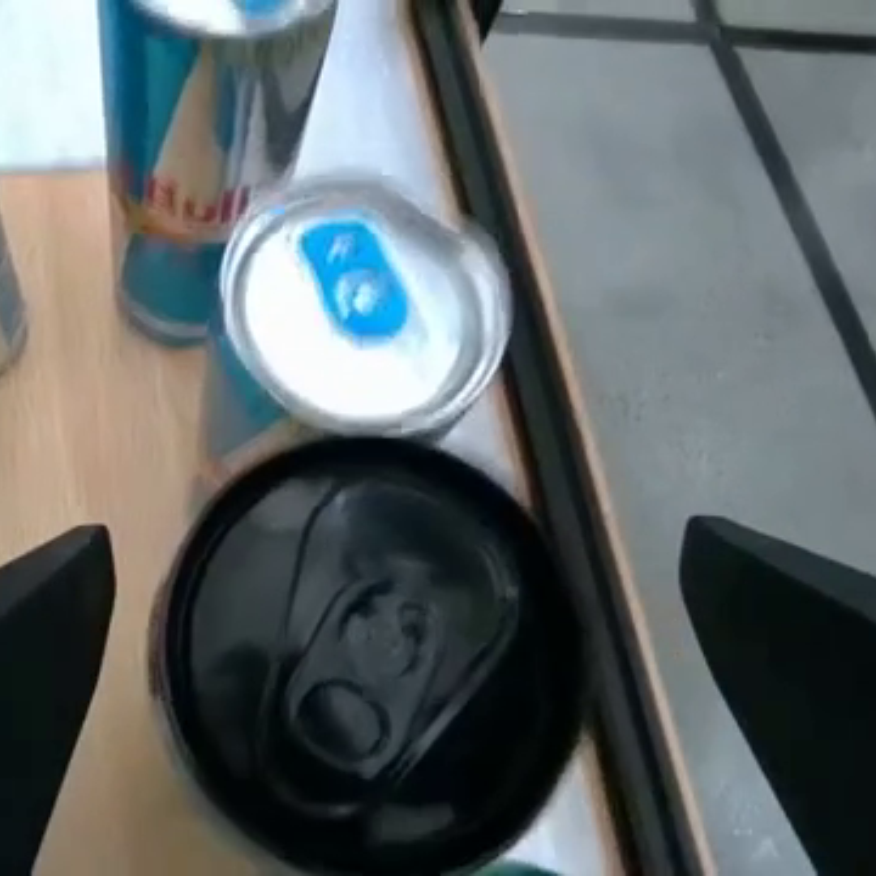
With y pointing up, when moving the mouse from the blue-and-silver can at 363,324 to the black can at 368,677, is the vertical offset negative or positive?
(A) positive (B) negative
(B) negative
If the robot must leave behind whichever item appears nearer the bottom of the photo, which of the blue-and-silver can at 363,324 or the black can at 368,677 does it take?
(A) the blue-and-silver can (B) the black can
(A) the blue-and-silver can
